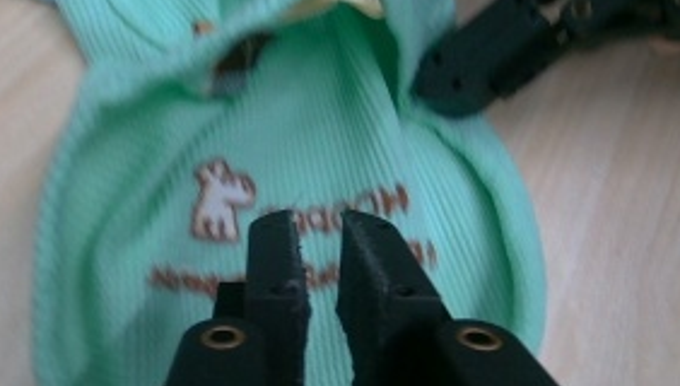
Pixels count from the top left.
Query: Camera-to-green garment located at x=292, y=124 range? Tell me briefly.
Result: Estimated at 0.168 metres.
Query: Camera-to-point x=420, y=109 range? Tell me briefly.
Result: Estimated at 0.175 metres.
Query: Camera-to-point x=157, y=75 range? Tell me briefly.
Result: Estimated at 0.149 metres.
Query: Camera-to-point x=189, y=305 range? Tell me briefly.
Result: Estimated at 0.130 metres.
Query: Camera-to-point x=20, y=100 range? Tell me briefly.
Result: Estimated at 0.155 metres.
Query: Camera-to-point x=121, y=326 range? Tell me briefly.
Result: Estimated at 0.124 metres.
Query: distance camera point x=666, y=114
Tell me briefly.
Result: About 0.216 metres.
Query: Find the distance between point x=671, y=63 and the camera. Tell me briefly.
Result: Estimated at 0.229 metres.
